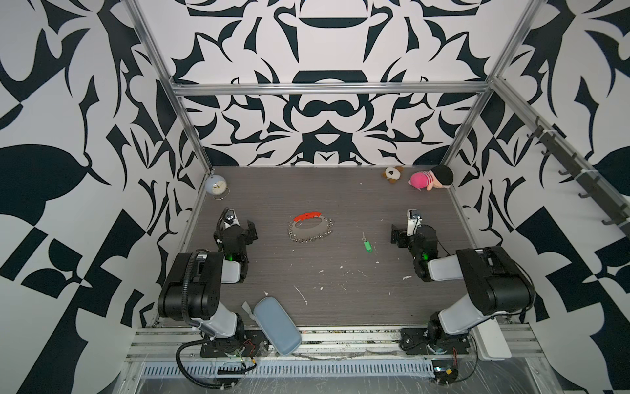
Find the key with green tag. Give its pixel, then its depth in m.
(367, 245), 0.973 m
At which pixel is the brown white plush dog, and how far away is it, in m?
(392, 174), 1.182 m
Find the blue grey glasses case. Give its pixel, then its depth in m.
(268, 312), 0.787 m
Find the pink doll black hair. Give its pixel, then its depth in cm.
(440, 176), 112.0 cm
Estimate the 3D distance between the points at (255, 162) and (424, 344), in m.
1.028
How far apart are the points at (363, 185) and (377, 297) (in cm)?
51.5
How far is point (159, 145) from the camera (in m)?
0.909
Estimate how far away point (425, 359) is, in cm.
73.0
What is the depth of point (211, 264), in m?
0.503
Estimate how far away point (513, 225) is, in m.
0.848
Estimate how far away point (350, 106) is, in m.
1.044
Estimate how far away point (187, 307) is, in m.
0.450
